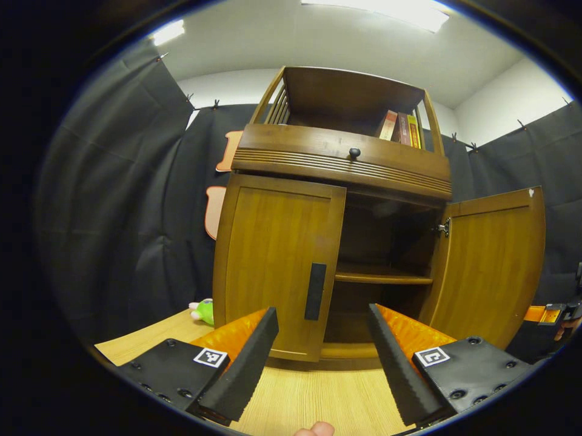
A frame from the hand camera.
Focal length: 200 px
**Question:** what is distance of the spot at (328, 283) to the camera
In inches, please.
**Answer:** 15.2 inches

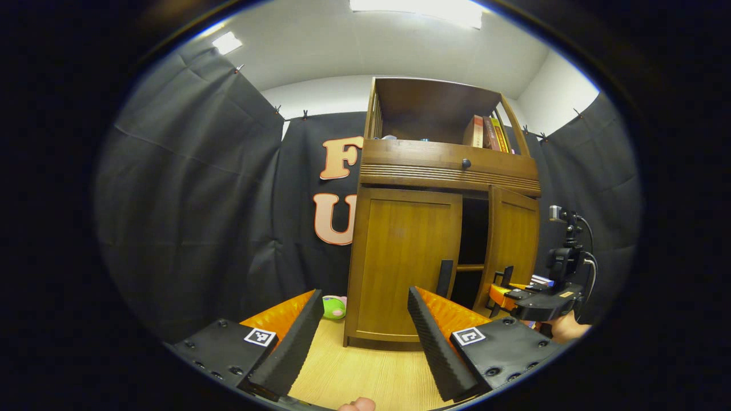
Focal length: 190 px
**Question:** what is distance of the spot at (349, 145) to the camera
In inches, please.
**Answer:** 41.7 inches

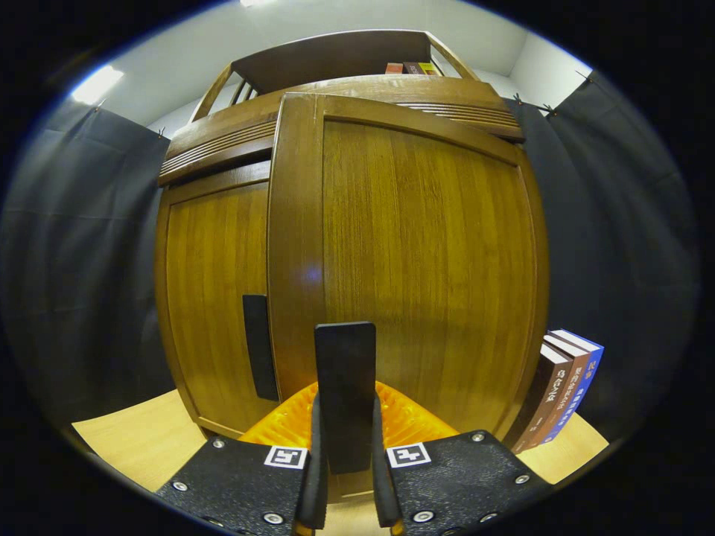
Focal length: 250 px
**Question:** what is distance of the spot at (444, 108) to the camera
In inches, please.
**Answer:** 8.8 inches

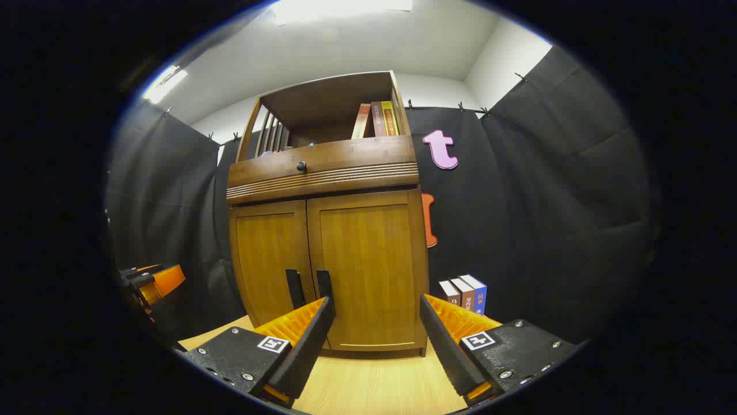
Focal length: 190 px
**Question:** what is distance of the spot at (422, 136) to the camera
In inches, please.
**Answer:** 39.5 inches

